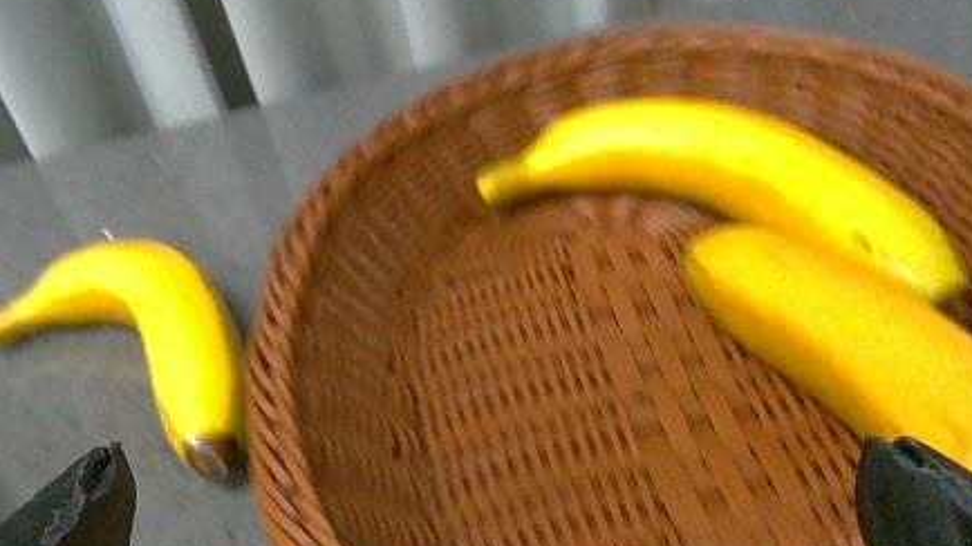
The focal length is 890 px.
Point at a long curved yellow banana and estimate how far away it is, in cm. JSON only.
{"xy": [742, 162], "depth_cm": 33.8}
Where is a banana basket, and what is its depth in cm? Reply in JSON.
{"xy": [558, 511], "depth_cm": 27.0}
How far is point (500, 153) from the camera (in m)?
0.41
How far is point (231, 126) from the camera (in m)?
0.60
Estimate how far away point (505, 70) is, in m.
0.41
